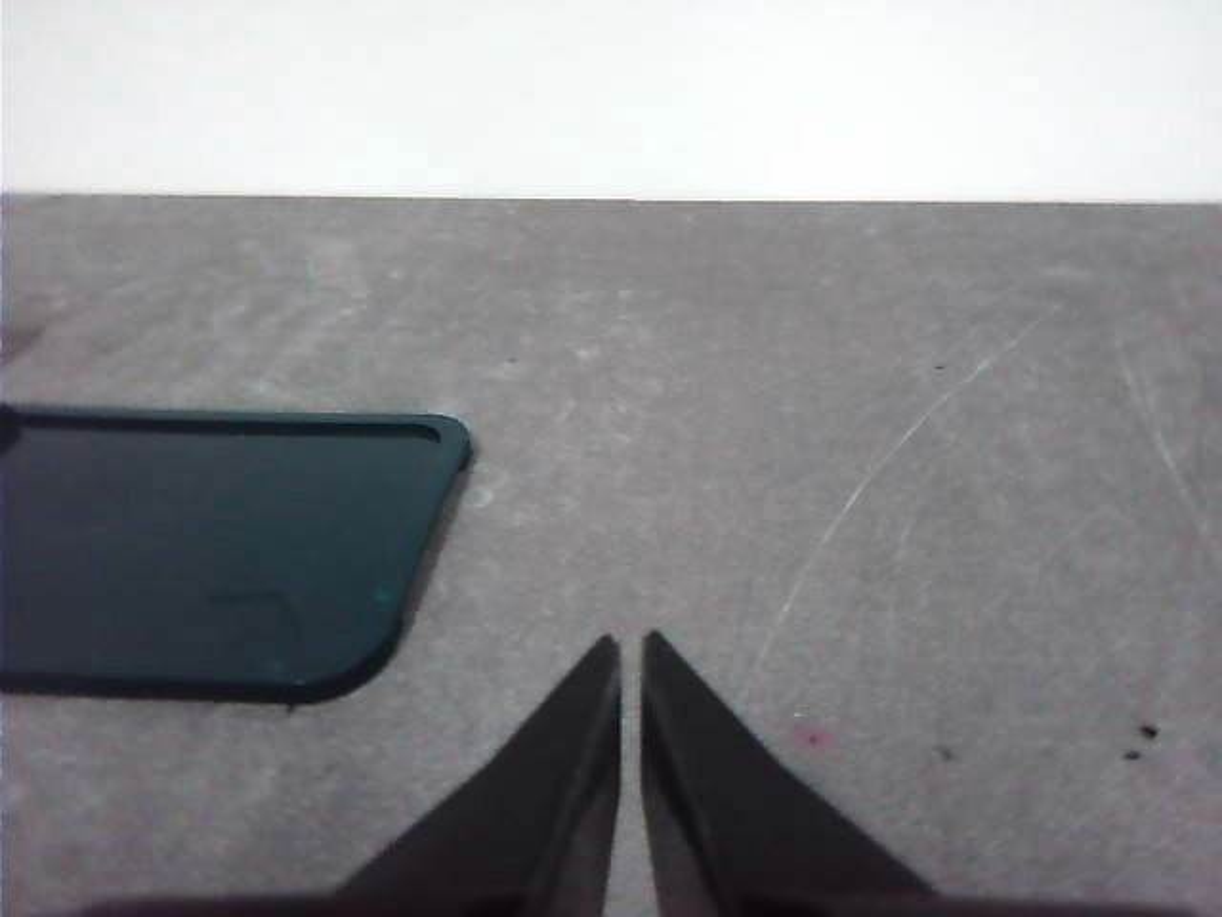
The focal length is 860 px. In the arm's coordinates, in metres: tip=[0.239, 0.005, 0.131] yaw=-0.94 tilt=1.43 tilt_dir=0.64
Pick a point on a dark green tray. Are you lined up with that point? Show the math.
Dark green tray: pixel (193, 554)
Where the gripper would land if lowered straight down: below the image
Gap right in the image ≈ -0.170 m
Gap up in the image ≈ 0.171 m
Image right, in the arm's axes = (cos(yaw), sin(yaw)) = (cos(-0.94), sin(-0.94)) = (0.590, -0.808)
Image up, in the arm's axes = (-sin(yaw), cos(yaw)) = (0.808, 0.590)
Move = gap right × image right + gap up × image up = -0.170 × (0.590, -0.808) + 0.171 × (0.808, 0.590) = (0.038, 0.238) m
Target = tip + move = (0.239, 0.005) + (0.038, 0.238) = (0.277, 0.243) m
Length of the move = √(0.038² + 0.238²) = 0.241 m
Lined up (within 0.02 m)? 0.241 ≥ 0.02, so no
